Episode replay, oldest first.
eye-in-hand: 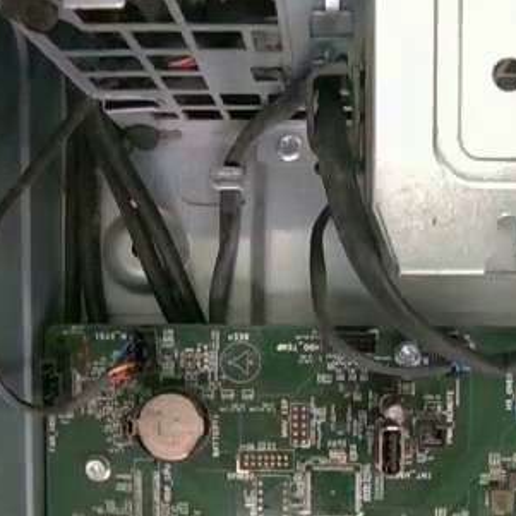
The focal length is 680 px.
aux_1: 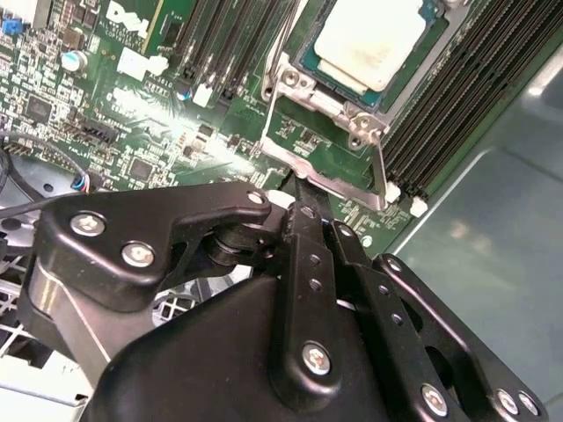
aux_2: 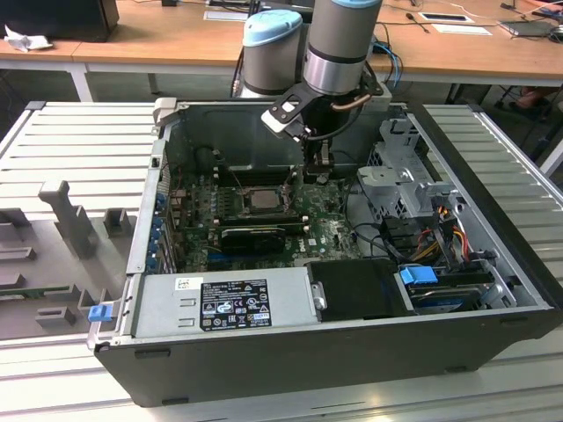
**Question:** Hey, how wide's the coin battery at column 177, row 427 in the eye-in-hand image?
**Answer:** 2.1 centimeters.

